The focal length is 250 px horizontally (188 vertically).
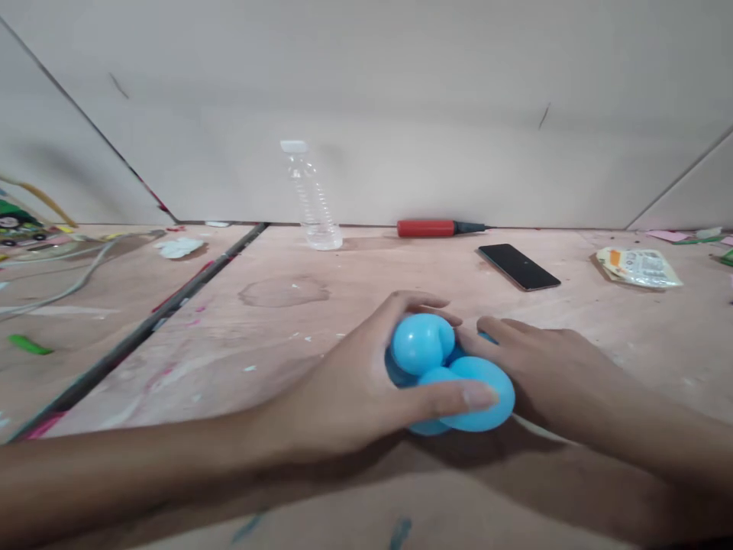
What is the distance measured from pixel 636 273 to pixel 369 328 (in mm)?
537

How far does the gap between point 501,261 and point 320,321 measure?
0.333 m

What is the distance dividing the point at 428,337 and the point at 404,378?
38mm

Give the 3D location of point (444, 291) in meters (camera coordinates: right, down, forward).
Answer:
(0.120, 0.034, 0.368)

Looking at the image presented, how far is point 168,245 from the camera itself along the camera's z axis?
0.538 meters

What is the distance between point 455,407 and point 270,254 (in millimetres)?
460

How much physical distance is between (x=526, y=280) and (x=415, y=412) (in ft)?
1.179

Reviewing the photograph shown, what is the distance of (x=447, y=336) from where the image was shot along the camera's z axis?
0.174 metres

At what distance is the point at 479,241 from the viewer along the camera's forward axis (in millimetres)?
493

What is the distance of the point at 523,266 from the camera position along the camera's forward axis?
0.398m

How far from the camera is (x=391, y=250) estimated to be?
0.485 metres

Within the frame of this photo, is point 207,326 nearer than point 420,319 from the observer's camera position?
No

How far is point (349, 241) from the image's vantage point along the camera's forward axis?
53.9 cm

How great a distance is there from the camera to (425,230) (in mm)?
513

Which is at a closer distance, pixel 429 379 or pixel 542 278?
pixel 429 379

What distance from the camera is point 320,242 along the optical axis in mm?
500

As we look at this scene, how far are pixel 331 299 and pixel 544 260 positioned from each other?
405 mm

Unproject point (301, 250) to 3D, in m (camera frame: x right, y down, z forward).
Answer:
(-0.116, -0.063, 0.508)

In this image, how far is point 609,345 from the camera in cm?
25.0

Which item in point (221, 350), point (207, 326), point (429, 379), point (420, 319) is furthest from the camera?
point (207, 326)

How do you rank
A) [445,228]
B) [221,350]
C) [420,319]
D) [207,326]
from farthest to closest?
[445,228], [207,326], [221,350], [420,319]

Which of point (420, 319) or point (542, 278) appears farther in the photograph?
point (542, 278)

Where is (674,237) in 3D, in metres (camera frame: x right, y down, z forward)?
(0.799, -0.134, 0.476)
